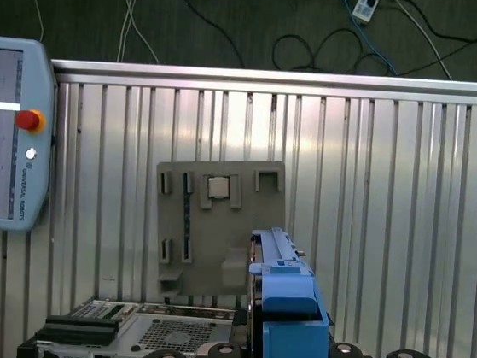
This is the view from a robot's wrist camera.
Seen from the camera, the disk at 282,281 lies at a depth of 11.5 centimetres.
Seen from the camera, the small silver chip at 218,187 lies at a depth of 54.1 centimetres.
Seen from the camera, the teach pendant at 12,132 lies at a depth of 52.3 centimetres.
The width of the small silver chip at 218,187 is 3.4 centimetres.
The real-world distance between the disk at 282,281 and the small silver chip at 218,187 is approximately 43.3 centimetres.
